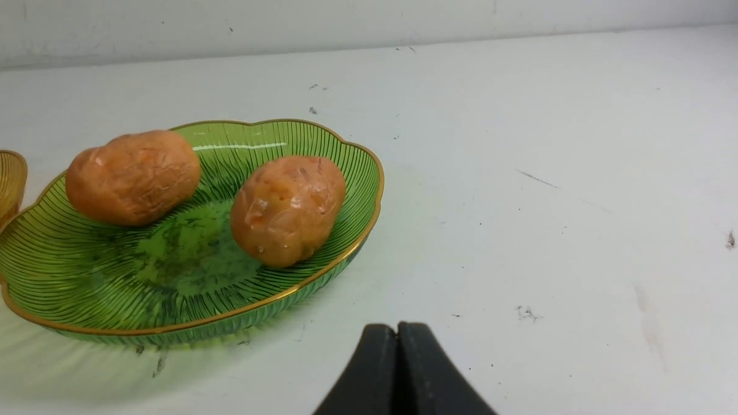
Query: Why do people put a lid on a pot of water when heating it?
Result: To make it boil faster
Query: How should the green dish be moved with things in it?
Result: Keep it level and grip the rim gently
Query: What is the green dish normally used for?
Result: Serving or holding food
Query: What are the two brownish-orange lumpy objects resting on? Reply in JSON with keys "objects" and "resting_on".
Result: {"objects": "two brownish-orange lumpy objects", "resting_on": "green plate"}
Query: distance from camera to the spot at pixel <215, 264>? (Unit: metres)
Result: about 0.37 meters
